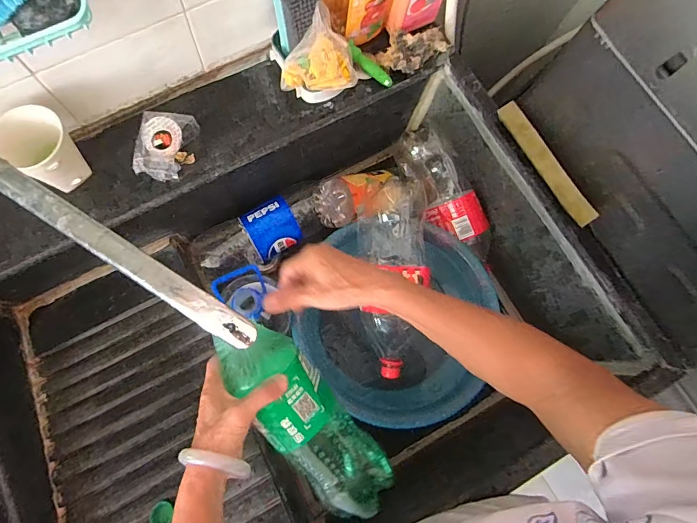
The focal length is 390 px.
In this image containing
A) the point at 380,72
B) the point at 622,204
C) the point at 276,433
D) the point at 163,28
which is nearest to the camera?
the point at 276,433

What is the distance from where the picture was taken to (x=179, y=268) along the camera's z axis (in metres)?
0.67

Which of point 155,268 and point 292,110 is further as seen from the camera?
point 292,110

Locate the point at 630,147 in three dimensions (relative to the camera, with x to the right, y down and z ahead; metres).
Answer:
(0.336, -0.137, 0.510)

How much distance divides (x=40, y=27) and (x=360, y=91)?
1.372 ft

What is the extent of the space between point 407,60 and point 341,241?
1.004 feet

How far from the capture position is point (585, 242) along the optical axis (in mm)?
621

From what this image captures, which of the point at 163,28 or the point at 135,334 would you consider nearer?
the point at 163,28

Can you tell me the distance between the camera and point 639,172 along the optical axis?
0.51 meters

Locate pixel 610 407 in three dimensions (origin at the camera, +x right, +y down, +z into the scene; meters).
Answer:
(0.206, 0.116, 0.335)

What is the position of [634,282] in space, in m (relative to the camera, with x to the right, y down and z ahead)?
(0.398, 0.029, 0.594)

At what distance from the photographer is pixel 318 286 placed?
1.276 ft

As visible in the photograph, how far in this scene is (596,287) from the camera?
0.62 meters

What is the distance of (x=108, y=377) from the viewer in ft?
1.93

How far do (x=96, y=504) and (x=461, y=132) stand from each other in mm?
816

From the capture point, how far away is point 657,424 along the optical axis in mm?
286

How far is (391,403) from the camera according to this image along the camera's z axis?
67.8cm

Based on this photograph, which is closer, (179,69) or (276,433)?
(276,433)

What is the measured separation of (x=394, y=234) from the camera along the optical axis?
0.65 m

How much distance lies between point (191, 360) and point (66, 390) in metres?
0.20

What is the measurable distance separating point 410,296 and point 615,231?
375mm

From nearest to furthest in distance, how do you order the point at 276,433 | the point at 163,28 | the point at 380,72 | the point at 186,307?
the point at 186,307 → the point at 276,433 → the point at 163,28 → the point at 380,72

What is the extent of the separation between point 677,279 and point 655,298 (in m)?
0.05
